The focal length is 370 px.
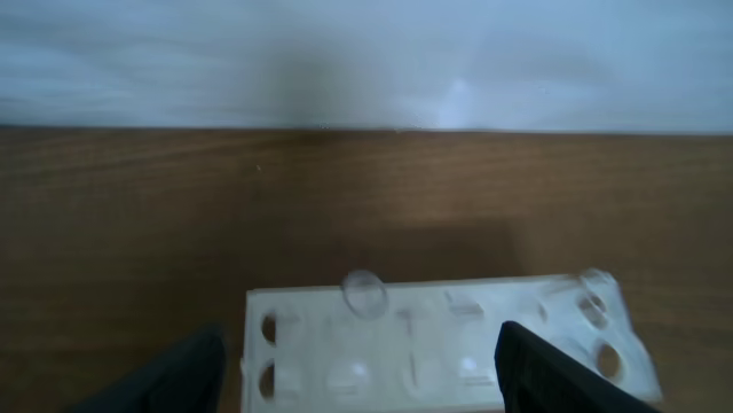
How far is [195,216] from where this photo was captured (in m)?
0.284

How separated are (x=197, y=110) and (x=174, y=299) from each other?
0.148 metres

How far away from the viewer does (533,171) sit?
31.2 cm

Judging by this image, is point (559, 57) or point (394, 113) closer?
point (559, 57)

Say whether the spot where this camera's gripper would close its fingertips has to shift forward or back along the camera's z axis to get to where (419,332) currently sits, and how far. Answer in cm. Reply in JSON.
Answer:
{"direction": "forward", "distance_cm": 7.6}

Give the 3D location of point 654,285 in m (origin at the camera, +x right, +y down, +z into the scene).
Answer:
(0.223, 0.058, 0.277)

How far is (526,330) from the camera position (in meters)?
0.087

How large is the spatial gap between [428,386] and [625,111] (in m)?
0.286

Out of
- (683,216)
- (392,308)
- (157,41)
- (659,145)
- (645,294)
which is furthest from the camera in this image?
(659,145)

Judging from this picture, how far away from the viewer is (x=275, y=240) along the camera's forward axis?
0.916ft

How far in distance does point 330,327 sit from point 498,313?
80 millimetres

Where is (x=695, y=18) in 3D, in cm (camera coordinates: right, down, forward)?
(20.8, -11.6, 22.7)

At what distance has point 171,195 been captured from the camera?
0.949ft

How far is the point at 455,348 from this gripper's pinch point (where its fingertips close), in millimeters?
92

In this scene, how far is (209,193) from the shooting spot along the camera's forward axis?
292 mm

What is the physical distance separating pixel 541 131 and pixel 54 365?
408mm

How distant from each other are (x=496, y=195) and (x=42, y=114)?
374 millimetres

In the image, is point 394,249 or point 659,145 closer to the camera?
point 394,249

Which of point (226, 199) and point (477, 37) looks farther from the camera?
point (226, 199)

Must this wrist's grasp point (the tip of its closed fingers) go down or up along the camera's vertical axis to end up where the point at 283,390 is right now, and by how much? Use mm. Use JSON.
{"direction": "down", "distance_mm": 45}

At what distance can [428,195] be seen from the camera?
11.76 inches

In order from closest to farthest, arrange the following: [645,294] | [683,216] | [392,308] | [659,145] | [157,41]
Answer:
1. [392,308]
2. [157,41]
3. [645,294]
4. [683,216]
5. [659,145]

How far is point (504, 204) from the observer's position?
29.8cm

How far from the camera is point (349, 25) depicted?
0.749 ft

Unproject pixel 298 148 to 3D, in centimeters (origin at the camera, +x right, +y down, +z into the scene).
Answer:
(-5.0, -4.9, 31.1)

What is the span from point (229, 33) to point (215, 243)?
14.5 centimetres

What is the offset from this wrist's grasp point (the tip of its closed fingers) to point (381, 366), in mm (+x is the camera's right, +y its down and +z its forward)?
(10, 36, 71)
